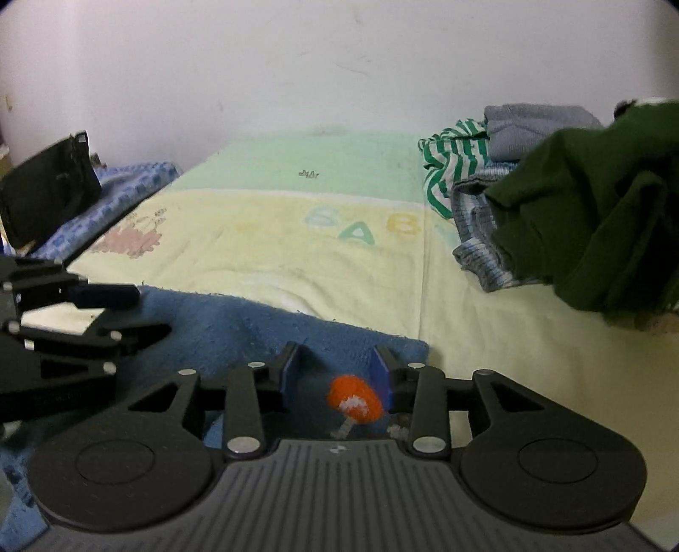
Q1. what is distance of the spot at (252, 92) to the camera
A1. 52.5 cm

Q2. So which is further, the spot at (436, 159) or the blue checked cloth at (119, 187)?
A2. the blue checked cloth at (119, 187)

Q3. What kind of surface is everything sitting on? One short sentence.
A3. It looks like a bed or similar flat surface covered with a pale yellow and green printed sheet.

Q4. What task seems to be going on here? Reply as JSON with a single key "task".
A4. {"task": "handling or folding a piece of cloth"}

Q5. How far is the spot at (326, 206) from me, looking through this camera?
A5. 34.8 cm

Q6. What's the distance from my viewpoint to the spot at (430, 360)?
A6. 19.0 cm

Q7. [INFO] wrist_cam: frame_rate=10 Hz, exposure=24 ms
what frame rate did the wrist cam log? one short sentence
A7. The wrist cam logged a frame rate of 10 Hz.

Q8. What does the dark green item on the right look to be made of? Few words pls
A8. soft fabric, maybe fleece or knit

